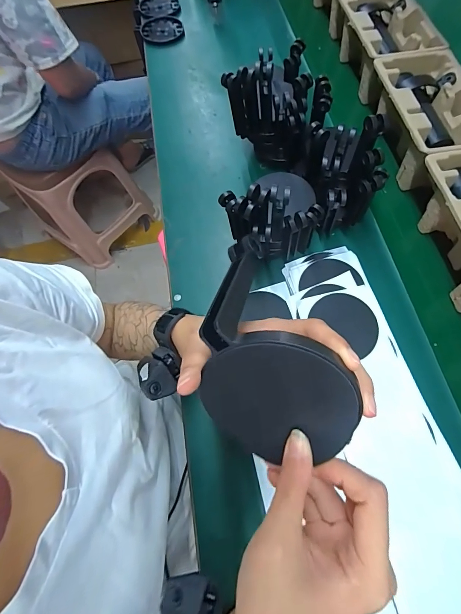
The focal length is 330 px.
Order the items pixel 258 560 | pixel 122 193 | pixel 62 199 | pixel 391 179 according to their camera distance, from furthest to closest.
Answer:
pixel 122 193, pixel 62 199, pixel 391 179, pixel 258 560

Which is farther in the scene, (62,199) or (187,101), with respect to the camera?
(62,199)

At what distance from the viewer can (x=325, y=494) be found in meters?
0.23

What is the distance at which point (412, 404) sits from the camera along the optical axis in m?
0.42

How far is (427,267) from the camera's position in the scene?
50.8cm

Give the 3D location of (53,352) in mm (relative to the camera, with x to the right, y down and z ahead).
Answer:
(-141, 32, 287)

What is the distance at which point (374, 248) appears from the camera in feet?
1.61

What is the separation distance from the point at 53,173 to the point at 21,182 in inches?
3.53

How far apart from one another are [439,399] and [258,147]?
1.543ft

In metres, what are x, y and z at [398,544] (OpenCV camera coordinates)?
(0.191, 0.260, 0.390)

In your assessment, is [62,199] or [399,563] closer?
[399,563]

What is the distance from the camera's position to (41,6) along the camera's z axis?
0.62 meters

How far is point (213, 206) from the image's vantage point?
54.7 centimetres

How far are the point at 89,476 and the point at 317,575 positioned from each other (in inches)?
6.71

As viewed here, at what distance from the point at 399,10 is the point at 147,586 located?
3.040ft

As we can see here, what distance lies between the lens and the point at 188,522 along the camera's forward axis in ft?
1.64

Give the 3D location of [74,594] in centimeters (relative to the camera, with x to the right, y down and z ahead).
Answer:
(-9.1, 16.8, 23.4)

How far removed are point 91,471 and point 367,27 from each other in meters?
0.78

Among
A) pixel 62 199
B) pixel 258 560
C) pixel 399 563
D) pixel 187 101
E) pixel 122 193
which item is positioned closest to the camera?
pixel 258 560

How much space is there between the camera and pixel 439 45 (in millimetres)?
504

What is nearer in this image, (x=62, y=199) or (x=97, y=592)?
(x=97, y=592)

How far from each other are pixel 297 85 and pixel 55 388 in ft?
1.52

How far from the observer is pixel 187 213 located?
0.55m
